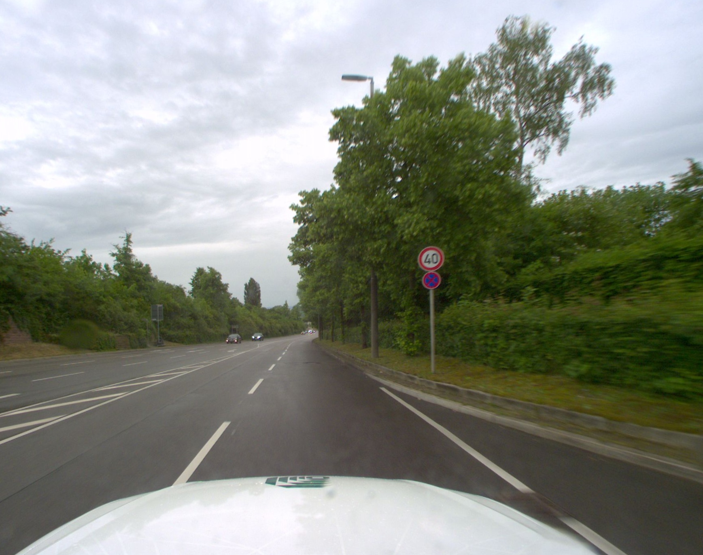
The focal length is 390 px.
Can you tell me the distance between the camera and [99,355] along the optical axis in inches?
973

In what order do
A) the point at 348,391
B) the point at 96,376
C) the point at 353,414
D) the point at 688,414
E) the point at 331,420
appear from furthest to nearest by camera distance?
the point at 96,376, the point at 348,391, the point at 353,414, the point at 331,420, the point at 688,414

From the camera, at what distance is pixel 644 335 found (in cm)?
561

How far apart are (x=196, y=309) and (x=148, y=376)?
4097 cm

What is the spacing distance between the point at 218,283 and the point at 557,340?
69861 millimetres

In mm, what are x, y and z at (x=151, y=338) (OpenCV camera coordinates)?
(-21154, 6245, 38146)

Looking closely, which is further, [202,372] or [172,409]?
[202,372]

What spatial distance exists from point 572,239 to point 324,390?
45.5 feet

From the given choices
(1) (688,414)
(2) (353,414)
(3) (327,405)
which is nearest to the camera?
(1) (688,414)

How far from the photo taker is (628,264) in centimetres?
1066

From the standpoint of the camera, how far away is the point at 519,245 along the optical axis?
54.9ft

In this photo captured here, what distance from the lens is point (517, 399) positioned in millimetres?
6632

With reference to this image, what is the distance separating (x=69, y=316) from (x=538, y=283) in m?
30.3

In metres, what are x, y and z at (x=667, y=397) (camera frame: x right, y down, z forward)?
(3.82, 1.50, 5.34)

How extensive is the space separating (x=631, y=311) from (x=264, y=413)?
582cm

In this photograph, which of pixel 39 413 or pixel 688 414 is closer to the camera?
pixel 688 414

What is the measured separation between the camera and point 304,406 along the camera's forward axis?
7529 mm

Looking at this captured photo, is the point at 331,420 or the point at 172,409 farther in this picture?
the point at 172,409

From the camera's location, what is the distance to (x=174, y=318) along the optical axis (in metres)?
46.3

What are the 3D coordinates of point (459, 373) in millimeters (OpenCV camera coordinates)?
(2447, 2238, 9444)

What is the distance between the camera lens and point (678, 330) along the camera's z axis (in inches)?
201

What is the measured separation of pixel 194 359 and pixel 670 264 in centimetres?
2068

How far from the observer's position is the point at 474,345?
10.4 m
